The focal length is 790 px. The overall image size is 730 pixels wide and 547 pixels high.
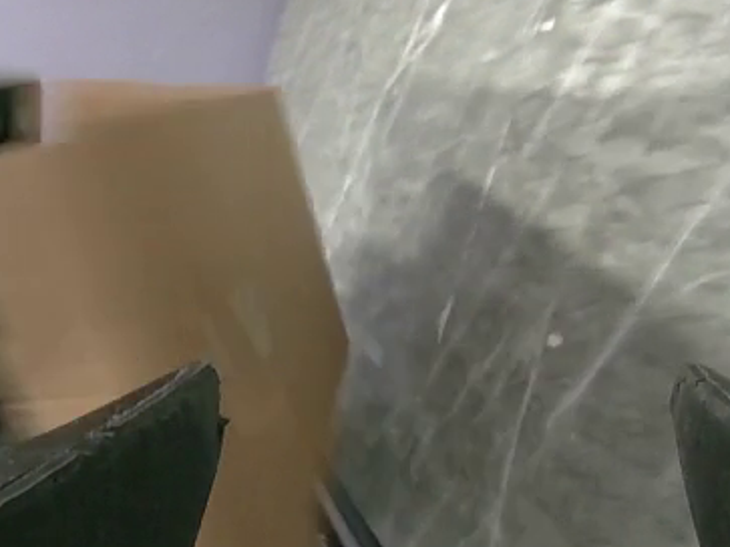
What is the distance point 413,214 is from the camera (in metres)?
0.427

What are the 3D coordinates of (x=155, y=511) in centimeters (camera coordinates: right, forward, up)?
(-3.1, 12.3, -3.6)

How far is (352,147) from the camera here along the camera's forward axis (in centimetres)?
53.4

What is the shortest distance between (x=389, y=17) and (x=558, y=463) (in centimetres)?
34.9

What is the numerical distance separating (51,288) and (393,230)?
270mm

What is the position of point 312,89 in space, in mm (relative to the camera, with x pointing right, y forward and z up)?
(-40, 650, 148)

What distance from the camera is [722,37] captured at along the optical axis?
24.0 cm

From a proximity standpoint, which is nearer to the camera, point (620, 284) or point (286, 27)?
point (620, 284)

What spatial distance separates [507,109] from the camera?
356 millimetres

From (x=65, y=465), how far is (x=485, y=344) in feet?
0.817

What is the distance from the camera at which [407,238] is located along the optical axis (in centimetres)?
42.6

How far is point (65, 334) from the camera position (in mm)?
195

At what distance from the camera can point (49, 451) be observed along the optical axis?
10.3cm

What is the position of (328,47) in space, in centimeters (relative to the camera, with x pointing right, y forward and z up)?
(-2.7, 63.2, 17.8)

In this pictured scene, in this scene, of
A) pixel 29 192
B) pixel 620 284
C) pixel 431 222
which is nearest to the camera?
pixel 29 192

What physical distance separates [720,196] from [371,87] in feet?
1.096

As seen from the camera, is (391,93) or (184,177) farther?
(391,93)

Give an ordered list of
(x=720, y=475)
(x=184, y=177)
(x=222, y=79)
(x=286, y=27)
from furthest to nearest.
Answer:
1. (x=222, y=79)
2. (x=286, y=27)
3. (x=184, y=177)
4. (x=720, y=475)

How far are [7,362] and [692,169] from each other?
20.0 cm

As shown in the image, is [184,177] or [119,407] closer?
[119,407]

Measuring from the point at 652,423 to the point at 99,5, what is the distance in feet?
2.334

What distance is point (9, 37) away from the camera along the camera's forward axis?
770 millimetres

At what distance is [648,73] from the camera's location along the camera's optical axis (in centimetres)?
27.1
